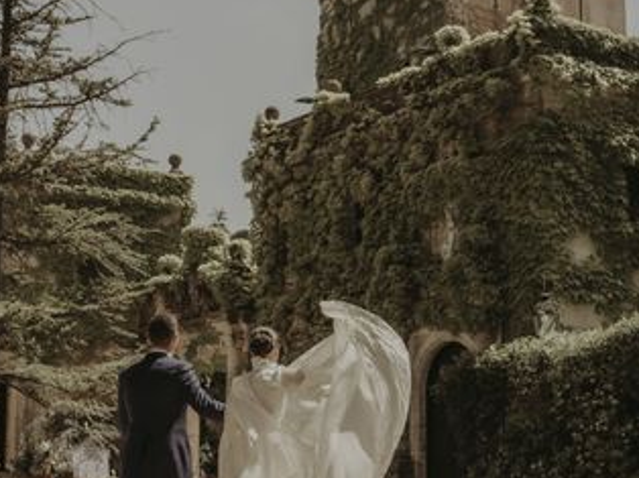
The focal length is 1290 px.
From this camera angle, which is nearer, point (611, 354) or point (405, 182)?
point (611, 354)

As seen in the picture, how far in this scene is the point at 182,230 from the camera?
95.5ft

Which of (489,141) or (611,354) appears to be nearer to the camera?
(611,354)

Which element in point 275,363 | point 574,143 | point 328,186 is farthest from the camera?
point 328,186

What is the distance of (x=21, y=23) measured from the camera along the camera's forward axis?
18.3 metres

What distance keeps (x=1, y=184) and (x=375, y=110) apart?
28.6 feet

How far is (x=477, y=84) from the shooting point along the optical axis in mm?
21923

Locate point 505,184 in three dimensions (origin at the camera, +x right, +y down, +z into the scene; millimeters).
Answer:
(3093, -919, 21279)

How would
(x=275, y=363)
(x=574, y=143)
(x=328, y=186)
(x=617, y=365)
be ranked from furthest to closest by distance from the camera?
(x=328, y=186) → (x=574, y=143) → (x=617, y=365) → (x=275, y=363)

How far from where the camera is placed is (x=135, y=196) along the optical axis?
29.8m

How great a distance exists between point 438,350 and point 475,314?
4.99 feet

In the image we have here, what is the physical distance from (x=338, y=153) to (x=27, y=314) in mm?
9633

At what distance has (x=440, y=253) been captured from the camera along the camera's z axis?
22260 millimetres

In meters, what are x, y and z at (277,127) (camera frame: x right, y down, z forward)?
(-0.85, -2.33, 27.20)

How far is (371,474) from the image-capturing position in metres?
6.88

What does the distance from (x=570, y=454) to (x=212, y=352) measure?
1254 cm

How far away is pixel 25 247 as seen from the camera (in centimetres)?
1816

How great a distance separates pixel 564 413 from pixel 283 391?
1085cm

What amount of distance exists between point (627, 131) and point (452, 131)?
9.85 feet

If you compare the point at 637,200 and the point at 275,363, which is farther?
the point at 637,200

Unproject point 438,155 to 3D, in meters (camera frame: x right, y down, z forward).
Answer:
(2.10, -1.47, 22.65)

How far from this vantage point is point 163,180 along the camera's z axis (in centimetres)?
3044

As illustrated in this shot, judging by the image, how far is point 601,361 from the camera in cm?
1672
